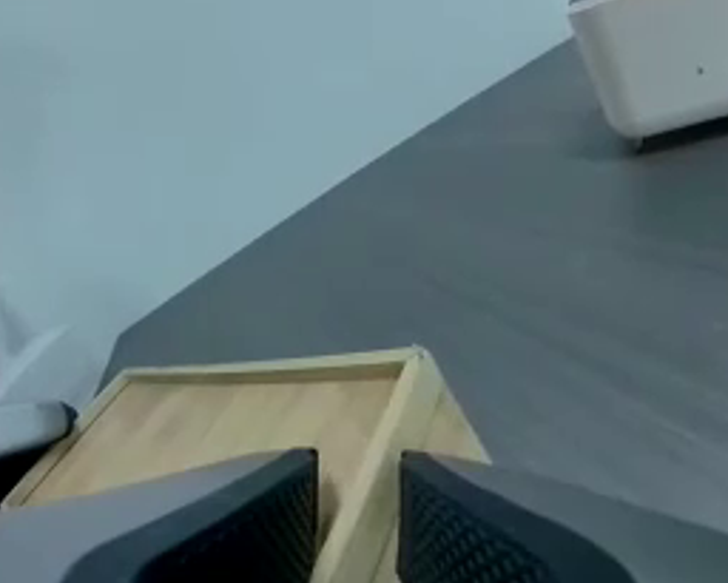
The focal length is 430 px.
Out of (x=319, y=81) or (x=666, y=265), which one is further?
(x=319, y=81)

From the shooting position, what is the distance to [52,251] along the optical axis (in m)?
0.607

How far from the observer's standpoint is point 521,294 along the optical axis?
25.8 centimetres

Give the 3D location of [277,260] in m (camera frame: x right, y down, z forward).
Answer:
(-0.116, -0.041, 0.566)

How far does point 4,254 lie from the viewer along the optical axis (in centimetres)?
57.5

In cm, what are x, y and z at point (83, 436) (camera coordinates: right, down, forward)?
(-15.8, 8.4, 21.5)

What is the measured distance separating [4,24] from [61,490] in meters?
0.726

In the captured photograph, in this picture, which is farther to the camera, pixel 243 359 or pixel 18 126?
pixel 18 126

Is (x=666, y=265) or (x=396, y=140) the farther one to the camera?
(x=396, y=140)

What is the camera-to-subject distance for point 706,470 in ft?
0.405

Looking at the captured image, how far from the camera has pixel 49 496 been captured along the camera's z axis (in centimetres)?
17.3

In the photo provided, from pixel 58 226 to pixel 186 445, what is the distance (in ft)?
2.063

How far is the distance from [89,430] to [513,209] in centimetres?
34.6

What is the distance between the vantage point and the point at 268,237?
2.261 ft

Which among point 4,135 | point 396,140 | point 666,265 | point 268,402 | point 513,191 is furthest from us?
point 396,140

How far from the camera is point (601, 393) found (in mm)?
174

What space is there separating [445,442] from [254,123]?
66.8cm

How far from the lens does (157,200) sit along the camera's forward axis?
25.67 inches

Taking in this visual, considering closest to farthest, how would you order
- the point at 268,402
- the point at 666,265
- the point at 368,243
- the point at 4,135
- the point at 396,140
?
the point at 268,402, the point at 666,265, the point at 368,243, the point at 4,135, the point at 396,140

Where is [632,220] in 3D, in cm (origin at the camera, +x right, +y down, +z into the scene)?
(17.7, -4.5, 25.2)

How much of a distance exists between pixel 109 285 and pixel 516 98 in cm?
73.8

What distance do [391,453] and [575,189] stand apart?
0.954 ft

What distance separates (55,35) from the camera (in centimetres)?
51.8
